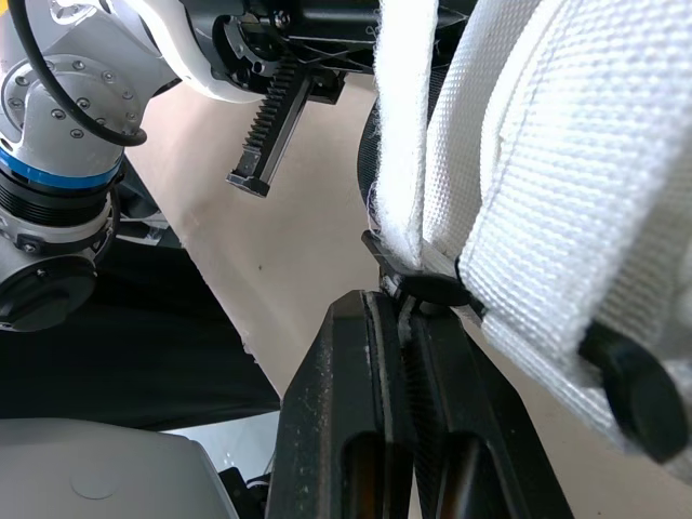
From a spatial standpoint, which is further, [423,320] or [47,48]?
[47,48]

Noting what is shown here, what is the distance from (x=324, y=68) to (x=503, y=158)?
9.5 cm

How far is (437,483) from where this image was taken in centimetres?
6.0

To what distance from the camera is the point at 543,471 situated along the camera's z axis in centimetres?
5.7

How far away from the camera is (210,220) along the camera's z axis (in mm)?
270

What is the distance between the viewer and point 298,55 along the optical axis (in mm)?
135

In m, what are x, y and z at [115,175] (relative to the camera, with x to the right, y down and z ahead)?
(-0.133, -0.047, 0.235)

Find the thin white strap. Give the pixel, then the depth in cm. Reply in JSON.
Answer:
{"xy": [399, 142], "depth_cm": 7.6}

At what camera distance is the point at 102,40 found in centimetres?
17.3

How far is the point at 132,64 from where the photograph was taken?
0.607 feet

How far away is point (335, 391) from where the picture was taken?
0.196 feet

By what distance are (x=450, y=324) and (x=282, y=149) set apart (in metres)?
0.10

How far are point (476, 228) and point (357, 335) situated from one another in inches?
1.01

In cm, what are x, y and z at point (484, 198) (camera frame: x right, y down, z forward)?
(2.1, -0.9, 6.4)

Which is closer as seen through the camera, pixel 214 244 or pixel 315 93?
pixel 315 93

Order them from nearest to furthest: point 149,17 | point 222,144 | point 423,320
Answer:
point 423,320
point 149,17
point 222,144

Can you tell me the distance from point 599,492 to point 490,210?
3.36 inches

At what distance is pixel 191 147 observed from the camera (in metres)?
0.30
